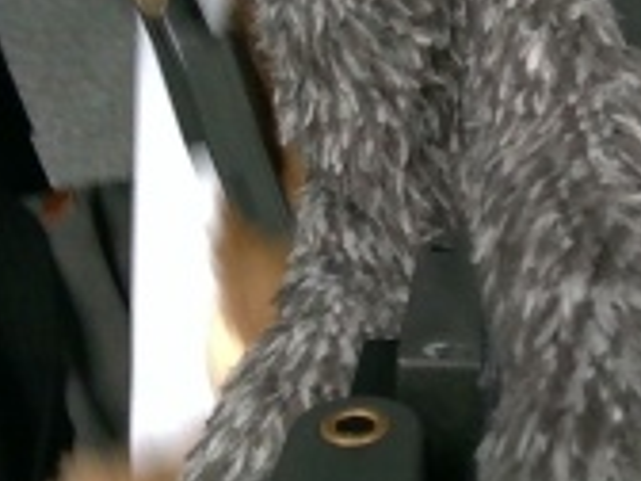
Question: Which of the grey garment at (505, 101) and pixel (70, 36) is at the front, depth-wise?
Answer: The grey garment at (505, 101).

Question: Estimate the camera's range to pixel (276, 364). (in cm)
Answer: 9.9 centimeters.

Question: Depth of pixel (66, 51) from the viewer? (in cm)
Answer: 125.4 centimeters.

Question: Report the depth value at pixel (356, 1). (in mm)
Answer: 118 millimeters.

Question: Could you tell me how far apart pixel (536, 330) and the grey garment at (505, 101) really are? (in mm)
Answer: 30 millimeters.

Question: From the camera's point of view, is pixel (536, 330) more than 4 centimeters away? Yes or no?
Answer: Yes.

